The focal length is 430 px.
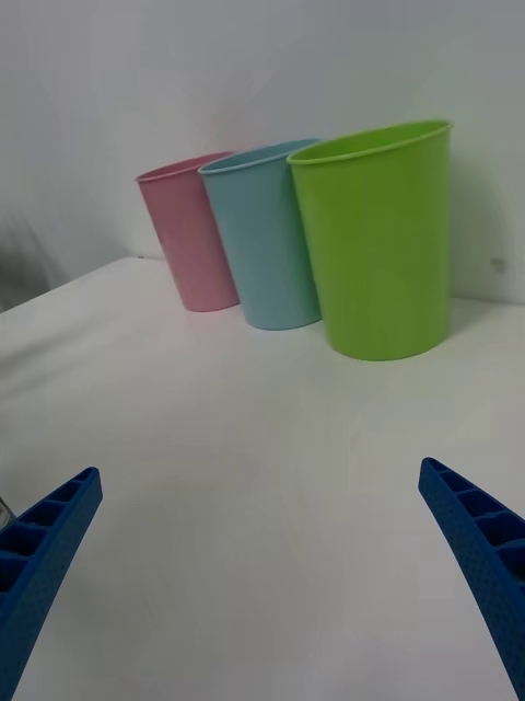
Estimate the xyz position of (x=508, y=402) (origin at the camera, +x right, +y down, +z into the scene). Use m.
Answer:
(0.226, 0.044, 0.386)

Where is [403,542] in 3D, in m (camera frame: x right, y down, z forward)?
(0.101, 0.131, 0.297)

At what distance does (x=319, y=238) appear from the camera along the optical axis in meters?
0.449

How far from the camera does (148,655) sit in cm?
27.0

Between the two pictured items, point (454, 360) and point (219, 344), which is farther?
point (219, 344)

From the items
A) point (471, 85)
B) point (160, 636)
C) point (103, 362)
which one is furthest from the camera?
point (103, 362)

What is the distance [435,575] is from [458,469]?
0.094 metres

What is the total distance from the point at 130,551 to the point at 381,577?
19.4 centimetres

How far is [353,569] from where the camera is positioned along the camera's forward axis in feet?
0.947

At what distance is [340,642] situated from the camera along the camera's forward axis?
0.826 ft

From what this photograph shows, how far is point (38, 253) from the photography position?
177.0cm

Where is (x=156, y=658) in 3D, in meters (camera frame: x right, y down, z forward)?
(-0.064, 0.192, 0.268)

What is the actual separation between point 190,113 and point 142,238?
411 mm

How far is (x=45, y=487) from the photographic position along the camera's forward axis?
436mm

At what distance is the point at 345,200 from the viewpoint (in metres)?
0.403

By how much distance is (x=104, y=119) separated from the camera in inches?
36.44

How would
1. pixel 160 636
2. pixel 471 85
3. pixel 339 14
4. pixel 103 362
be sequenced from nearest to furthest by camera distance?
pixel 160 636 → pixel 471 85 → pixel 339 14 → pixel 103 362

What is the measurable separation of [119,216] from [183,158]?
0.370 metres

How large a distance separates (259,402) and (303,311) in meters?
0.173

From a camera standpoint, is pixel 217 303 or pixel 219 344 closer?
pixel 219 344

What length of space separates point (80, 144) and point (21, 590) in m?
1.187

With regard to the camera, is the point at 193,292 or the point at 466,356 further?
the point at 193,292

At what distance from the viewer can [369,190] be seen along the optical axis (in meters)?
0.390
